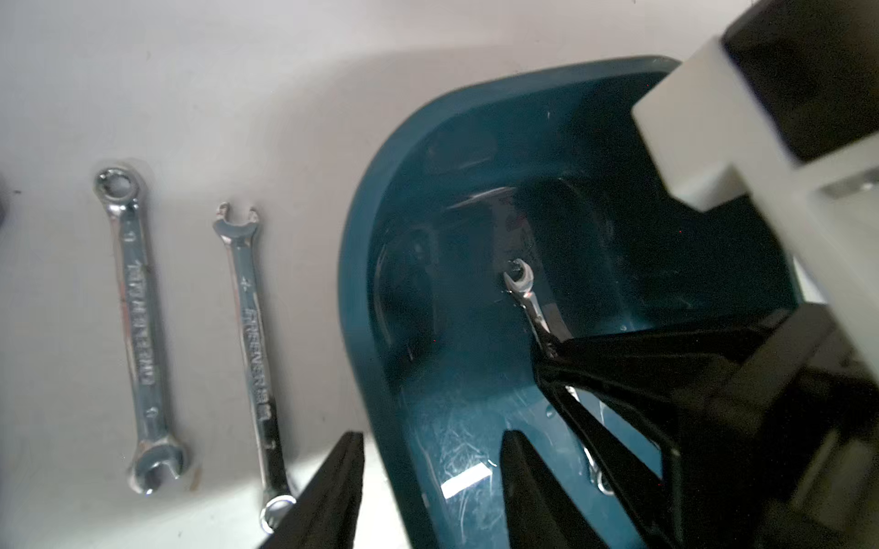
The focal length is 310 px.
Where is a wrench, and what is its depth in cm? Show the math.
Pixel: (117, 184)
Edges: (121, 168), (158, 485)
Size in the image = sqrt((158 - 121)**2 + (485 - 168)**2) = 319 px
Actual size ~ 9.9 cm
Distance = focal length * actual size / size in the image = 310 * 9.9 / 319 = 9.6 cm
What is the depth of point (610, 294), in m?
0.158
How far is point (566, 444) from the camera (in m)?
0.144
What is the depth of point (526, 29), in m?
0.170
